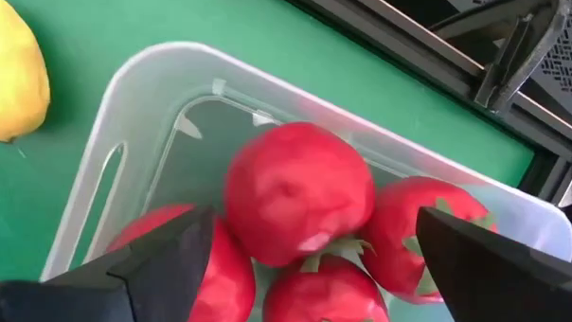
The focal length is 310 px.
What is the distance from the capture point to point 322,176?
0.121m

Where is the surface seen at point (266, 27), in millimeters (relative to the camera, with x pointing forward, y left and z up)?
(172, 11, 74)

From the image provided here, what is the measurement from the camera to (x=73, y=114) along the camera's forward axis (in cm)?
16.1

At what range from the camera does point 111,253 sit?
68 millimetres

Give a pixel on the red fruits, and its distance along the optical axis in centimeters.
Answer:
(297, 196), 11.8 centimeters

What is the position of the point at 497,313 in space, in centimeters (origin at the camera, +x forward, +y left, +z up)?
(7.0, -4.9, -3.6)

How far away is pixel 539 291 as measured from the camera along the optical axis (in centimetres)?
6.0

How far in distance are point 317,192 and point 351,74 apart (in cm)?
9.6

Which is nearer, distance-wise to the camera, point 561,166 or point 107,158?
point 107,158

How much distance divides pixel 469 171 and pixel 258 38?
12.6 cm

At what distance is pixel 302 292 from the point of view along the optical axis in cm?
14.0

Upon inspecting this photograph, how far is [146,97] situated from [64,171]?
9.1cm

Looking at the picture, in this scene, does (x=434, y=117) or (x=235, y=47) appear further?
(x=434, y=117)

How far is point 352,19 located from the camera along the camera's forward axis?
16.9 centimetres

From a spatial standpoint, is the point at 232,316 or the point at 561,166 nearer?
the point at 232,316

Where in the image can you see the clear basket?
(117, 162)

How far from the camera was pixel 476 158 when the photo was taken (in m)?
0.209

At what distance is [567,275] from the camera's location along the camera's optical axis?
0.198 ft
